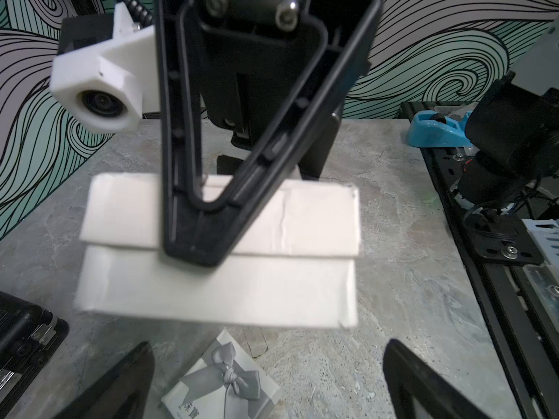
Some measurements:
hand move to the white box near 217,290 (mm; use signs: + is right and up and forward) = [-13, 46, -18]
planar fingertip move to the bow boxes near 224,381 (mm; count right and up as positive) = [-38, -124]
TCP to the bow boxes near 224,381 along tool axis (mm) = 57
